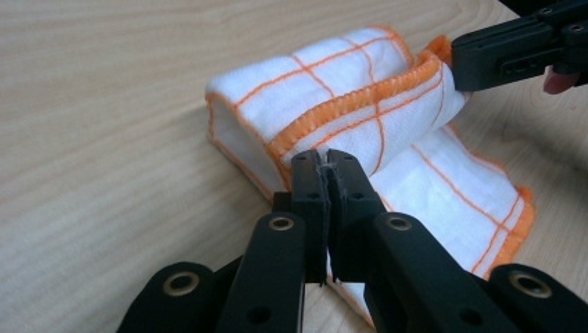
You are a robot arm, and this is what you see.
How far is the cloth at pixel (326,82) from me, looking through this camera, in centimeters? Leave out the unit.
14.4
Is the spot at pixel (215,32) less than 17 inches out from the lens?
yep
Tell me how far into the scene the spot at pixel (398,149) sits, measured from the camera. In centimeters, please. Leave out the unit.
13.1
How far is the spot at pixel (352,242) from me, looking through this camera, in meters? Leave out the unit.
0.076
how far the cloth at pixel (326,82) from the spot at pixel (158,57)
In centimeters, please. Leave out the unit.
9.5
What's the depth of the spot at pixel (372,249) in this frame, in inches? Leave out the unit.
2.8
